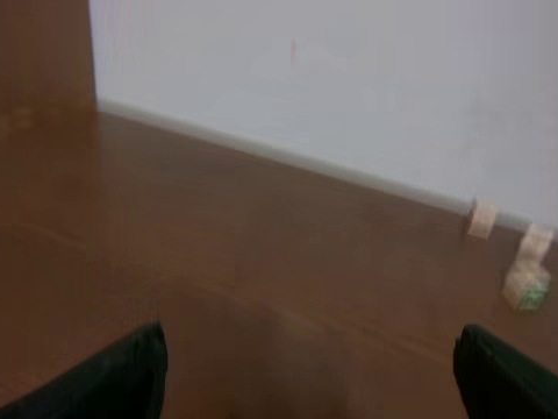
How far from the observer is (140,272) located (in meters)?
0.357

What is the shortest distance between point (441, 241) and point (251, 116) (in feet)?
1.183

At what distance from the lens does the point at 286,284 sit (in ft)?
1.207

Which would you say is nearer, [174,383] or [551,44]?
[174,383]

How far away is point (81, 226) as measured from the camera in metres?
0.403

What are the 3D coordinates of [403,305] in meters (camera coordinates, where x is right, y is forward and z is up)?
(0.124, 0.362, -0.095)

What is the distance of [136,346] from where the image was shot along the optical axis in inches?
3.28

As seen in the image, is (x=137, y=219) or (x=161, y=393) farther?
(x=137, y=219)

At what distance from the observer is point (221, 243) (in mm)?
409

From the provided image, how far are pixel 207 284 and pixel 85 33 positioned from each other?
0.523 meters

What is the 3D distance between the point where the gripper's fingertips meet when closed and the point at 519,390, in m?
0.047

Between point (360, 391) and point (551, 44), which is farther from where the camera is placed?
point (551, 44)

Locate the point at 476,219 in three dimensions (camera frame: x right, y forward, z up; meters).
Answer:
(0.283, 0.518, -0.014)

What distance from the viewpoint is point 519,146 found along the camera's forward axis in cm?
51.3

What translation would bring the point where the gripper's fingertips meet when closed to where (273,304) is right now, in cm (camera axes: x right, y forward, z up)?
(-1.2, 24.8, -5.2)

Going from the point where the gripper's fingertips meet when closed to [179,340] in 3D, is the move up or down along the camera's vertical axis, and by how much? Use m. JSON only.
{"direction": "down", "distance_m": 0.067}

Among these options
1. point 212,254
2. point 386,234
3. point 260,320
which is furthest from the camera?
point 386,234

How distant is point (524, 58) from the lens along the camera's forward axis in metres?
0.465

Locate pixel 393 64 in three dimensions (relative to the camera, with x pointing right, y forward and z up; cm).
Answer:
(16.4, 52.4, 20.6)

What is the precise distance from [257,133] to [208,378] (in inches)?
17.66

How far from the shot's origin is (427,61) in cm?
50.8

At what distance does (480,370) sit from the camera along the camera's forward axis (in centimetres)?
7.8

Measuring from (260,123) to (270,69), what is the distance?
0.090 m

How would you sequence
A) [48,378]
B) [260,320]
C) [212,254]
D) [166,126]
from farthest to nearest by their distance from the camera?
[166,126] → [212,254] → [260,320] → [48,378]

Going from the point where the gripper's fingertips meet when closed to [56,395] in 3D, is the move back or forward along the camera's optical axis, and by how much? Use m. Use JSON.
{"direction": "back", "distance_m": 0.032}

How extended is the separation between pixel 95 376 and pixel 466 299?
395 millimetres

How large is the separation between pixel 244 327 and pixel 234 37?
0.452 metres
